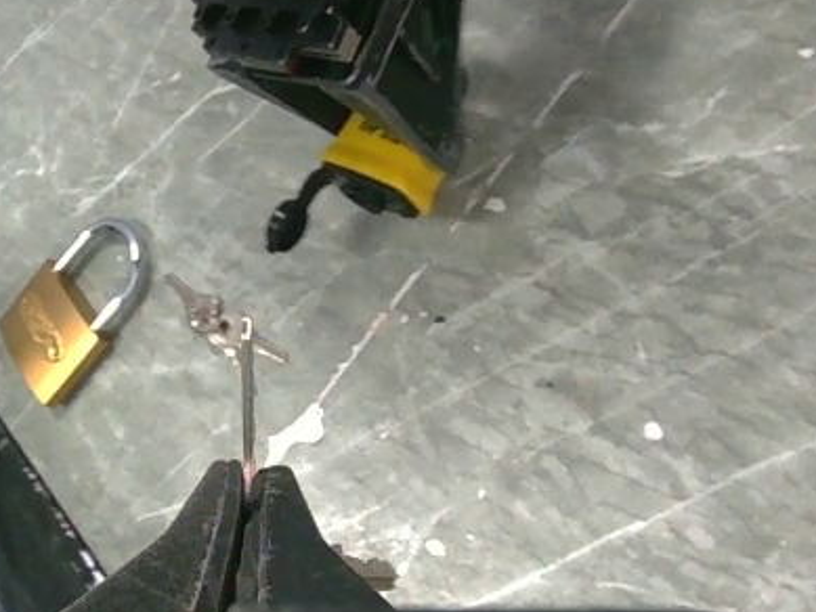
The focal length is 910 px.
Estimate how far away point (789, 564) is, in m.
0.298
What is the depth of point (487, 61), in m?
0.391
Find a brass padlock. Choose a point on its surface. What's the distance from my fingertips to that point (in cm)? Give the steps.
Where the fingertips would meet: pixel (255, 483), depth ~ 14.9 cm
Brass padlock: pixel (55, 332), depth ~ 48.8 cm
Ahead = object depth - fingertip depth = 48.8 - 14.9 = 33.9 cm
Right of the fingertips ~ -12.1 cm
Down from the fingertips ~ -3.8 cm
Total distance = sqrt(ahead**2 + right**2 + down**2) = sqrt(33.9**2 + (-12.1)**2 + (-3.8)**2) = 36.2 cm
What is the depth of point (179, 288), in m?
0.462
